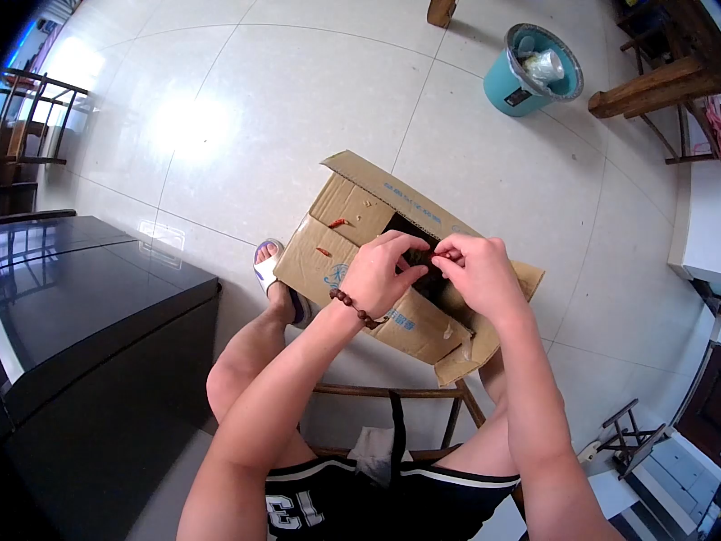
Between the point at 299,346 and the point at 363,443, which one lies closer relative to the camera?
the point at 299,346

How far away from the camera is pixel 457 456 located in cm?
38.9

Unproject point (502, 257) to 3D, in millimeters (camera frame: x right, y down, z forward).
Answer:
(165, -15, 293)

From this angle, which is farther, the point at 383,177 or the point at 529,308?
the point at 383,177

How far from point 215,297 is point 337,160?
662 mm

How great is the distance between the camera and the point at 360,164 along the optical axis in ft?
1.457

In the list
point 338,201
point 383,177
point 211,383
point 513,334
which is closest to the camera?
point 513,334

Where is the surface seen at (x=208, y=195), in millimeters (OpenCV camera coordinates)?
(-516, -245, 806)

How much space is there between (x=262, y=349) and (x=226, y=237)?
0.536m

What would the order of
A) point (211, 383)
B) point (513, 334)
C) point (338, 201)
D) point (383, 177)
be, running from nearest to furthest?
point (513, 334) → point (211, 383) → point (383, 177) → point (338, 201)

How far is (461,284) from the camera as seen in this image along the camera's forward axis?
318 millimetres

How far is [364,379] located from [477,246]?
778mm

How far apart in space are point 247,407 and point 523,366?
320 mm

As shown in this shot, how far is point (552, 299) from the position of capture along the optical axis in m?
0.806

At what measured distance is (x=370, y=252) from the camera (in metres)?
0.336

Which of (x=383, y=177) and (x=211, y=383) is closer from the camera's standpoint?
(x=211, y=383)

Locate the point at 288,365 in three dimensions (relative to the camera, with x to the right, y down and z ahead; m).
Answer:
(-0.081, 0.106, 0.290)

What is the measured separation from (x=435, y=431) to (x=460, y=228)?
90.1 centimetres

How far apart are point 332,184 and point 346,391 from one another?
0.529m

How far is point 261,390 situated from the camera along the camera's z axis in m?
0.276

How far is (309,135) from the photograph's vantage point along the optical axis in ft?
2.511

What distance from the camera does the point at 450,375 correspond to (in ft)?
1.380

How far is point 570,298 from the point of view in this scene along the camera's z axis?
801 millimetres
